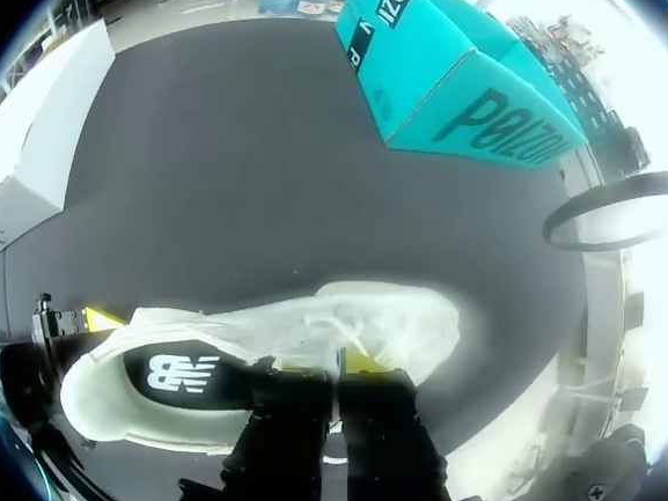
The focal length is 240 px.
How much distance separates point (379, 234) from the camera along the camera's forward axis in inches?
9.21

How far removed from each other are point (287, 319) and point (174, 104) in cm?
26.7

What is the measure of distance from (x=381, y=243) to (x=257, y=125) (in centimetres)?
17.5

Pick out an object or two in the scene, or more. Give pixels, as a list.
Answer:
- laces (332, 321)

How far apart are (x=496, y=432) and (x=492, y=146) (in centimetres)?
43.4

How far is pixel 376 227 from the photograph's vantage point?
0.235m

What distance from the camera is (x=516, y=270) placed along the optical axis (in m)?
0.289

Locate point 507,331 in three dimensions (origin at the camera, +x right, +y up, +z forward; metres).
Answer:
(0.243, -0.112, 0.265)

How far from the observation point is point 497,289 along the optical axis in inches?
10.61

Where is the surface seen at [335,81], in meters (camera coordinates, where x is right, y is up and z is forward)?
(0.000, 0.217, 0.260)

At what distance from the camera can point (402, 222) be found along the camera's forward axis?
244mm

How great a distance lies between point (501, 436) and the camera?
24.3 centimetres

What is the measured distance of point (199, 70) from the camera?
214 millimetres

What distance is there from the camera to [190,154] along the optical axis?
197 millimetres

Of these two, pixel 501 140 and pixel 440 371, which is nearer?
pixel 440 371

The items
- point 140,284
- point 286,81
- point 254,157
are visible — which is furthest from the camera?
point 286,81

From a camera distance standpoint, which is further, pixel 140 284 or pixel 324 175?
pixel 324 175

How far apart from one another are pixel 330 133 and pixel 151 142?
0.197m
